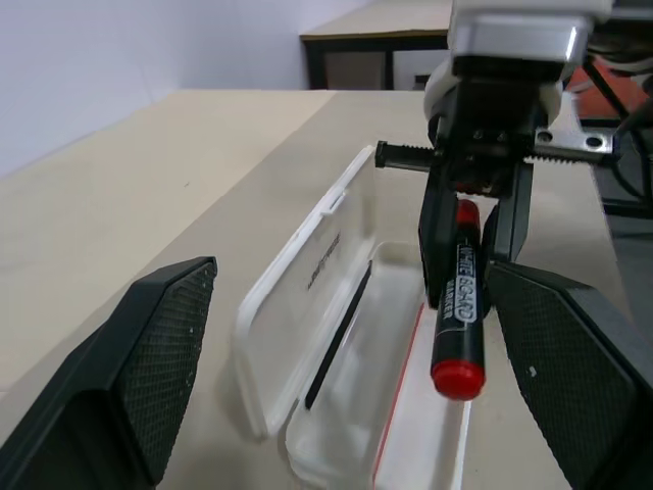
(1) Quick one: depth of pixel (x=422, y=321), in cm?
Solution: That's 26.6 centimeters.
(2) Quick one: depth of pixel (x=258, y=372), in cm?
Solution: That's 19.4 centimeters.
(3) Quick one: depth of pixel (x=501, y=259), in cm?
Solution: That's 15.6 centimeters.
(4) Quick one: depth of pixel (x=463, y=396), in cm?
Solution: That's 13.1 centimeters.
